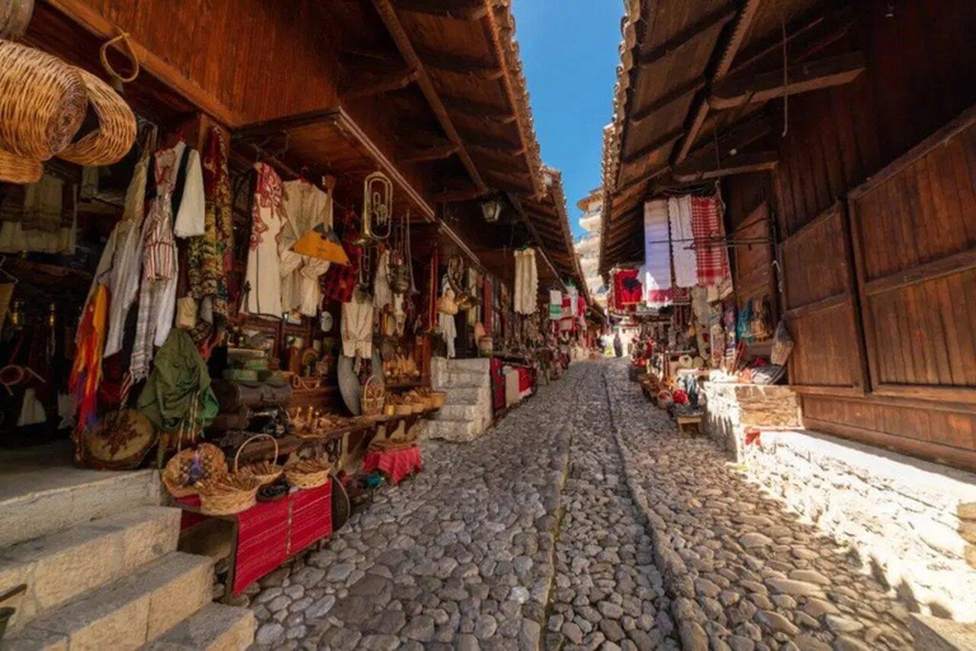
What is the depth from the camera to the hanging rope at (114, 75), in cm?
266.0
